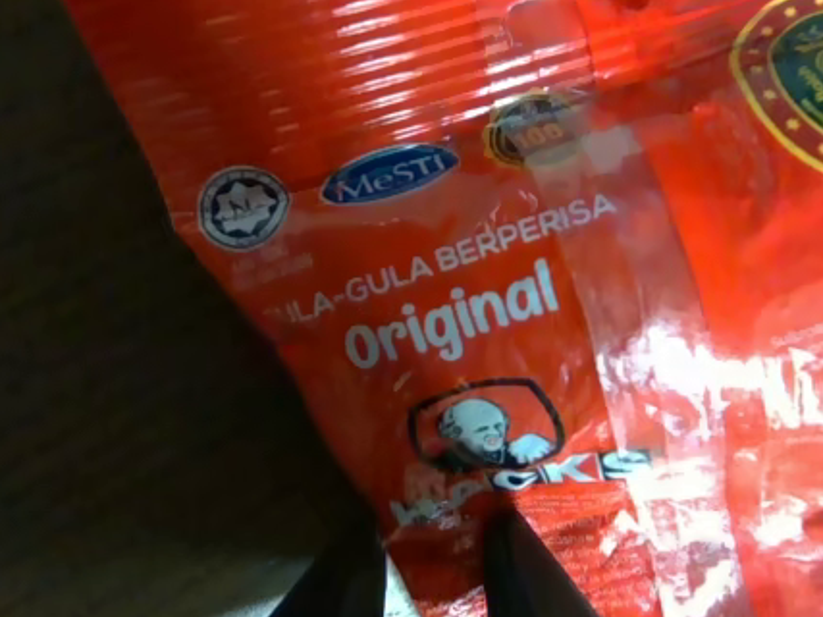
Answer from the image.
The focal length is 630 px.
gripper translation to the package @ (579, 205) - Right: 0.019 m, up: 0.052 m, forward: 0.003 m
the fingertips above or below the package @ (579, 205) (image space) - Below
